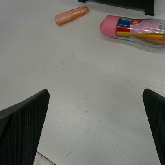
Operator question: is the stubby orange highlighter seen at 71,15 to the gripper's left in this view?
yes

